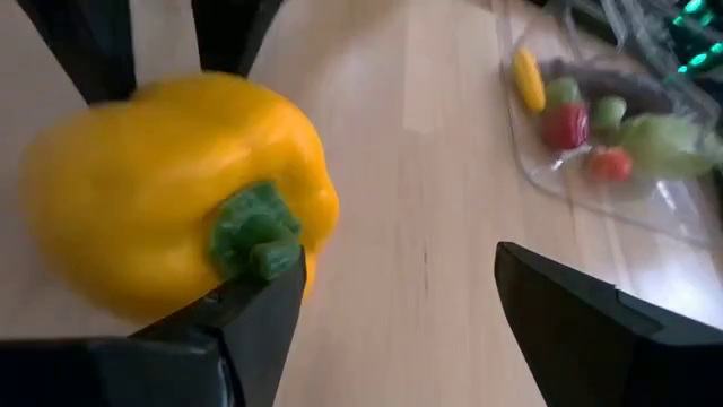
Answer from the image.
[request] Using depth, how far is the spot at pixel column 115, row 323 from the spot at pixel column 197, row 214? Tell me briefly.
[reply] Approximately 0.08 metres.
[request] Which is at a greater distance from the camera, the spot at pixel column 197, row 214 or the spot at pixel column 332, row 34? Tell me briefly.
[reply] The spot at pixel column 332, row 34, I'd say.
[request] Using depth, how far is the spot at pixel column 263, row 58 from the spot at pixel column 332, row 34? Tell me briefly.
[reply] Around 0.06 metres, point to point.
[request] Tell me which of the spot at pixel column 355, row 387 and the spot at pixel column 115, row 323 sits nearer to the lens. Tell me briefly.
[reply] Looks like the spot at pixel column 115, row 323.
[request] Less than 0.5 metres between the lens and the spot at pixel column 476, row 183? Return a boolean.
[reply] True
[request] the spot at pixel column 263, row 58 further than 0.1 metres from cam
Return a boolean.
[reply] True
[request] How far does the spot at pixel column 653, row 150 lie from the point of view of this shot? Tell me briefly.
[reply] About 0.28 metres from the camera.
